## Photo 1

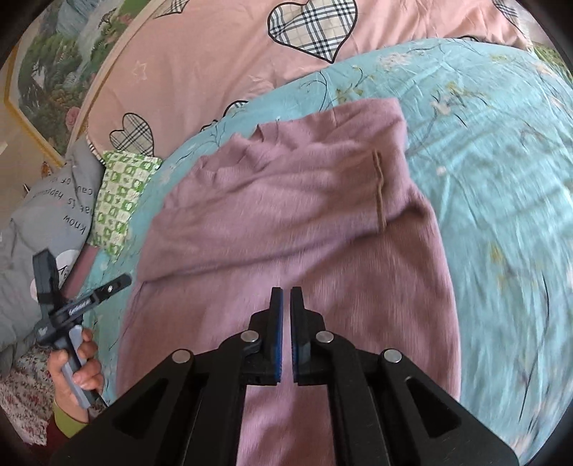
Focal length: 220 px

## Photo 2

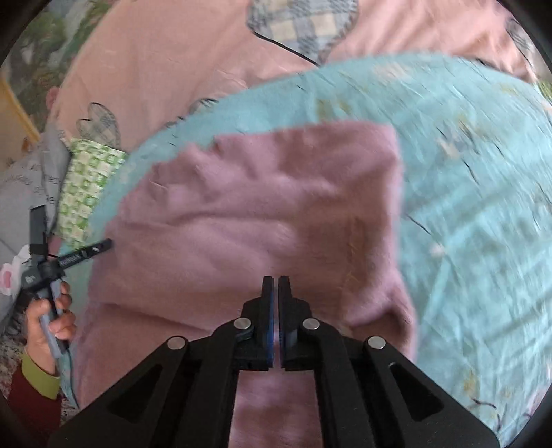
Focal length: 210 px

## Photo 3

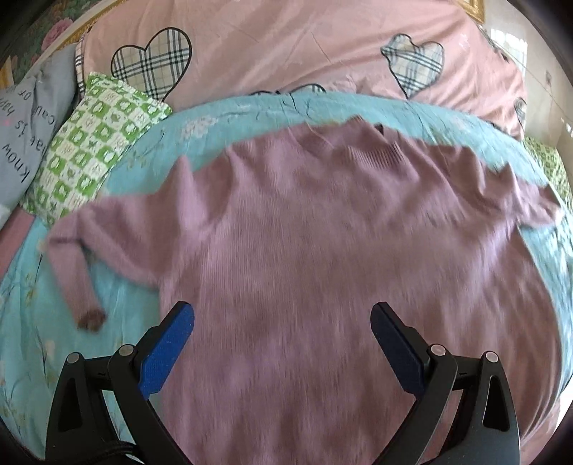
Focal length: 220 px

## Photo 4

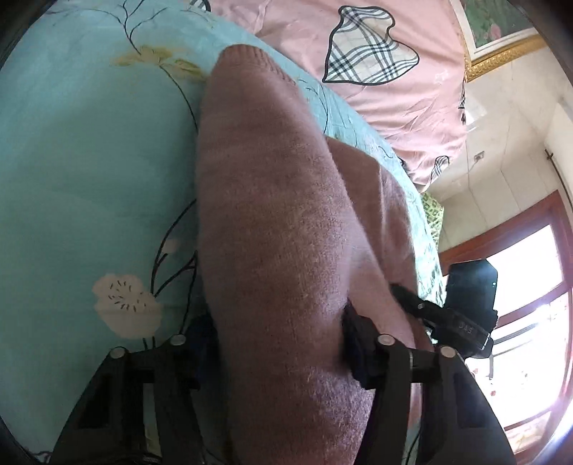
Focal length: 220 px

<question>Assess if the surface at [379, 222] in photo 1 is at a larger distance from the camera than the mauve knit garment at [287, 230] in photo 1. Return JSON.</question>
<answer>{"estimate": false}</answer>
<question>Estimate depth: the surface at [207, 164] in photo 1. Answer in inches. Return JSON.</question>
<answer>{"estimate_in": 14.1}</answer>
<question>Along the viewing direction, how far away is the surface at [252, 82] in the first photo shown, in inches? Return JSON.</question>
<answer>{"estimate_in": 15.3}</answer>
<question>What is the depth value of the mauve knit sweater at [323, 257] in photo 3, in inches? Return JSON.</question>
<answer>{"estimate_in": 8.4}</answer>
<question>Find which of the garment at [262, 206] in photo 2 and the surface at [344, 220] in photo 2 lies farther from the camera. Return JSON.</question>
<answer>{"estimate": "garment at [262, 206] in photo 2"}</answer>
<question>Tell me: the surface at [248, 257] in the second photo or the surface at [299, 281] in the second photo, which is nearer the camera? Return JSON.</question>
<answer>{"estimate": "surface at [299, 281] in the second photo"}</answer>
